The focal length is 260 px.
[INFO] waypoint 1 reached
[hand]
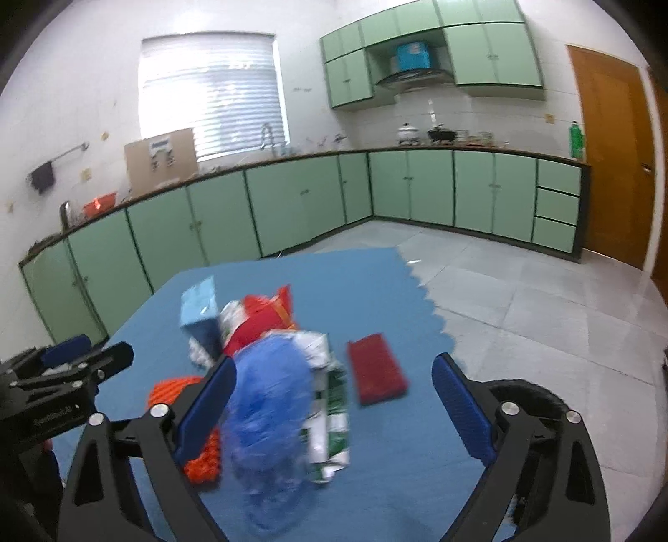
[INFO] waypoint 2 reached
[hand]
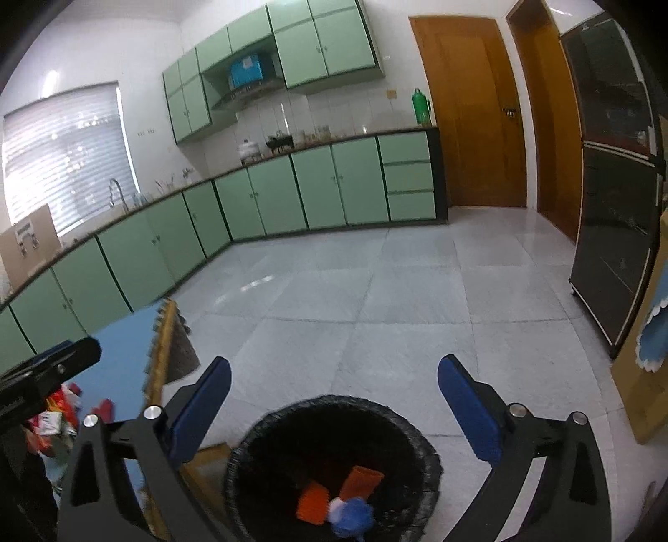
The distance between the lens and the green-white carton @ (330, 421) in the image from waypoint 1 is 198 millimetres.
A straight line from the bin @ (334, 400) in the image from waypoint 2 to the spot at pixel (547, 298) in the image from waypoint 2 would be 1095 millimetres long.
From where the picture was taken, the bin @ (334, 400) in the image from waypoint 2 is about 429 millimetres away.
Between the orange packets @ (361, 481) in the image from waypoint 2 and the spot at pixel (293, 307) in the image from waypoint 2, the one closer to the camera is the orange packets @ (361, 481) in the image from waypoint 2.
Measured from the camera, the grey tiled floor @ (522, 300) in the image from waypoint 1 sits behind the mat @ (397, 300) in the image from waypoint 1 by 734 millimetres.
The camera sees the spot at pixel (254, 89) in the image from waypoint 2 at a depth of 1739 millimetres.
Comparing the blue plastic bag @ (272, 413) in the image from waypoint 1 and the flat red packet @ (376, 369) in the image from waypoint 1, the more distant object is the flat red packet.
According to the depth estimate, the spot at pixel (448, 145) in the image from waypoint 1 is 1919 millimetres from the camera.
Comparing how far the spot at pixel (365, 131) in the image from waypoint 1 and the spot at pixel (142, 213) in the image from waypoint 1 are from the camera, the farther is the spot at pixel (365, 131) in the image from waypoint 1.
